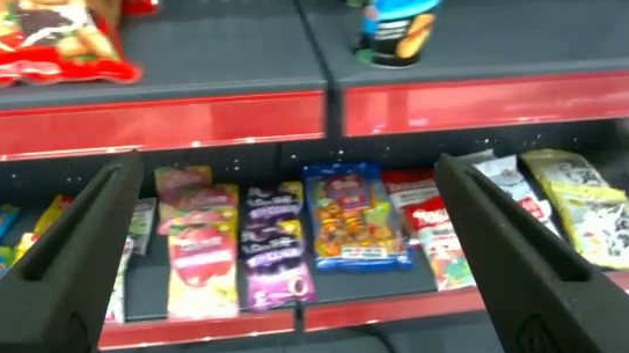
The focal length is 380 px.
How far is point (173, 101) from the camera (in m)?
0.31
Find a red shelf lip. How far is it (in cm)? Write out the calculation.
Position in the image: (509, 101)
Endpoints: (487, 78), (490, 126)
Size in pixels = sqrt((490 - 487)^2 + (126 - 78)^2) = 48 px
Physical size ≈ 4.0 cm
Depth = focal length * physical size / size in pixels = 380 * 4.0 / 48 = 31.7 cm
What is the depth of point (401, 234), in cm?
68.3
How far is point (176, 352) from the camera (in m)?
0.94
